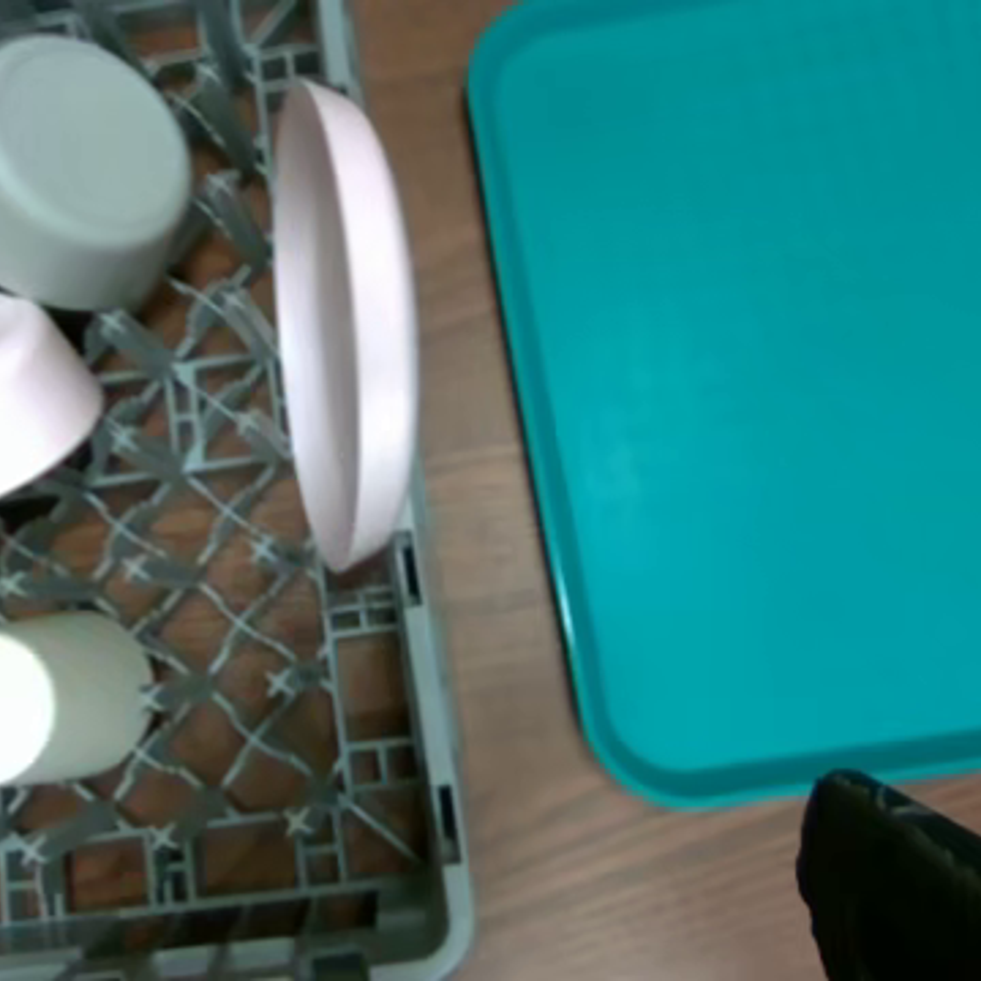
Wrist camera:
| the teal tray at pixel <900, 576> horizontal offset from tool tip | Right 9.7 in. |
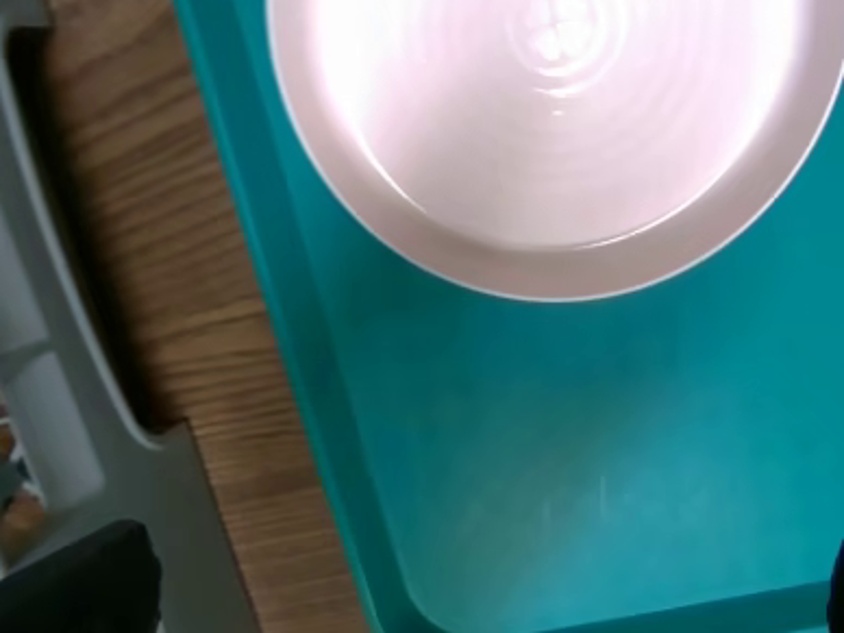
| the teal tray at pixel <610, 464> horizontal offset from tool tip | Right 1.8 in. |
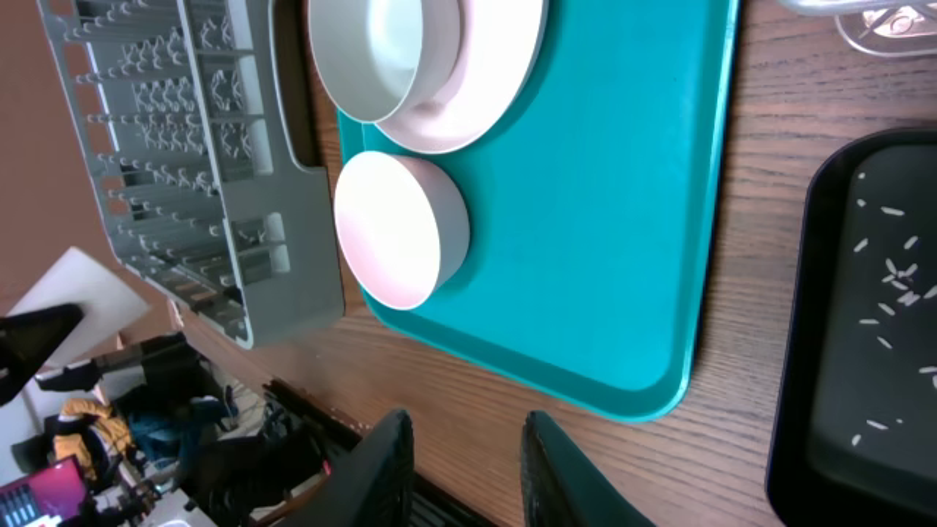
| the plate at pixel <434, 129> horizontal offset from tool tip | Left 0.9 in. |
